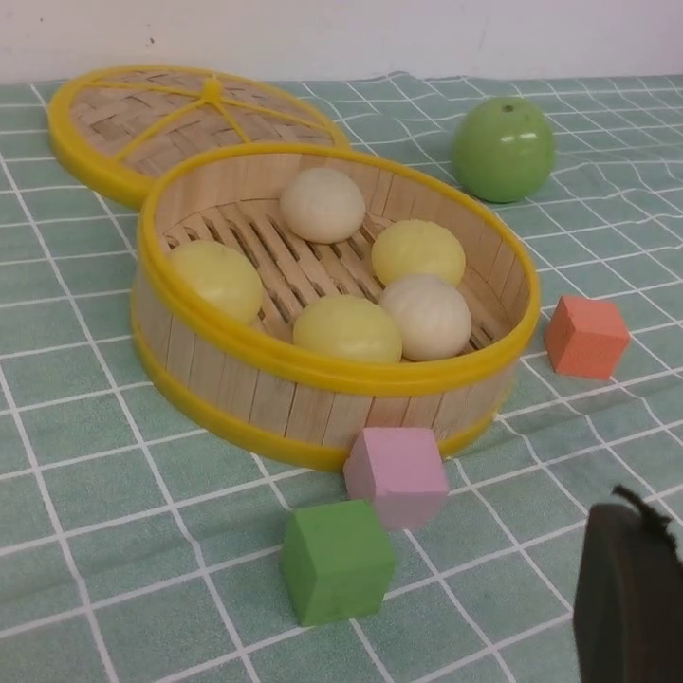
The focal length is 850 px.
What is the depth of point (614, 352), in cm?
50.9
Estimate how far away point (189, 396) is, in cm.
41.4
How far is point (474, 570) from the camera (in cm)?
38.3
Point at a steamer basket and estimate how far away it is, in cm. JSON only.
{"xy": [284, 399], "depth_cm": 38.9}
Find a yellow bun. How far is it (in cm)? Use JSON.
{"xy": [212, 267], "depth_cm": 42.1}
